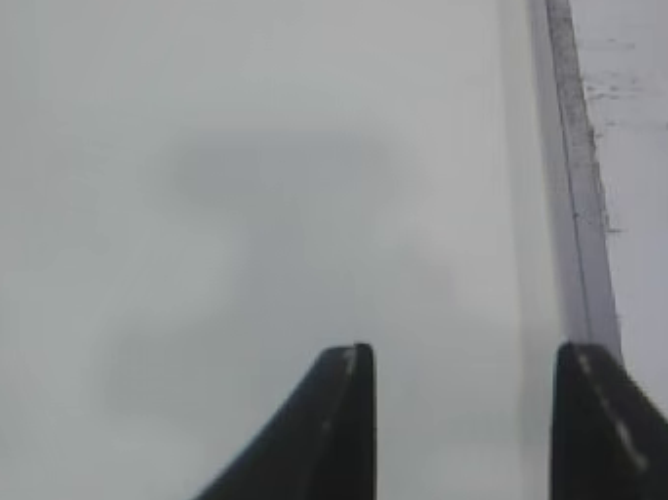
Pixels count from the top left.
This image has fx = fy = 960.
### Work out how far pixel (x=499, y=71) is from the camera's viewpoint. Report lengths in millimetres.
Maybe 413 millimetres.

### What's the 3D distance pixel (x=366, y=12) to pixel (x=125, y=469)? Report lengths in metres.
About 0.229 metres apart.

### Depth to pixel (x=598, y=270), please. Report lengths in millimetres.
Roughly 348 millimetres from the viewpoint.

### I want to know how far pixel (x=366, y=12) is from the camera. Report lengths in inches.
About 17.5 inches.

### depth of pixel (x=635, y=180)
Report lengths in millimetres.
Approximately 369 millimetres.

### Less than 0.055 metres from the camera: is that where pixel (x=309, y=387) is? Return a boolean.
False

